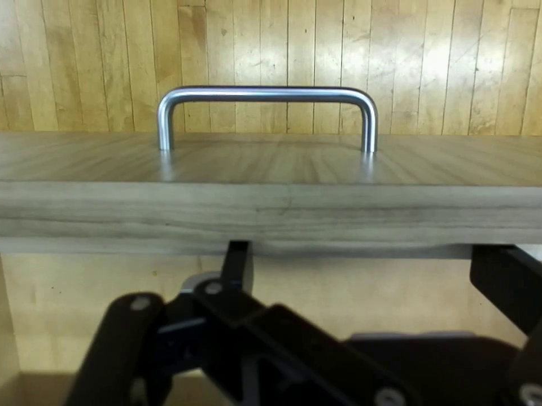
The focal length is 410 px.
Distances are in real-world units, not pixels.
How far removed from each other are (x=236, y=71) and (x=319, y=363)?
88.5 centimetres

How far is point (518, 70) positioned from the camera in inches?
34.12

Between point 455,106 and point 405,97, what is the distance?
114mm

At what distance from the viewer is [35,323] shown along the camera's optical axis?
280 mm

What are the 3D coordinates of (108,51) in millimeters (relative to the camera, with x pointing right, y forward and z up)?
(-352, 904, 330)

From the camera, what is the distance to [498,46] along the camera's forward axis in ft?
2.81

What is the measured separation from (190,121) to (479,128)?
0.65 meters

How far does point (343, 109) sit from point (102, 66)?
1.762 ft

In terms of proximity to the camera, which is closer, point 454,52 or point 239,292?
point 239,292

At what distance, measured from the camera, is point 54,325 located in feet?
0.92

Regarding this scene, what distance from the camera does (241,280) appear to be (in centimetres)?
11.7

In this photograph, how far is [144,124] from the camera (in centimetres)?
94.2

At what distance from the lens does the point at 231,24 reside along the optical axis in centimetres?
87.5

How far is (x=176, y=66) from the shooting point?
90.4 cm

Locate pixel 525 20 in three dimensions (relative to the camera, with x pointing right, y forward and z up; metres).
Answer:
(0.534, 0.839, 0.384)

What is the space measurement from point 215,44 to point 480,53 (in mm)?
568

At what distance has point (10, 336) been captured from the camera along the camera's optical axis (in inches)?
10.96

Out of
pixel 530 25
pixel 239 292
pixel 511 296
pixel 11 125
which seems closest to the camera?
pixel 239 292

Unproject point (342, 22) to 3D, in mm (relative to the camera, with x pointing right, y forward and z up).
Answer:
(152, 862, 381)

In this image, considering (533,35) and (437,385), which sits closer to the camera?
(437,385)

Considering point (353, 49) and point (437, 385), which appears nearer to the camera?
point (437, 385)

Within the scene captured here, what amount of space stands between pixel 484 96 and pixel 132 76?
2.534 feet

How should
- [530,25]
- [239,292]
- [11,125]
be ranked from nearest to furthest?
1. [239,292]
2. [530,25]
3. [11,125]
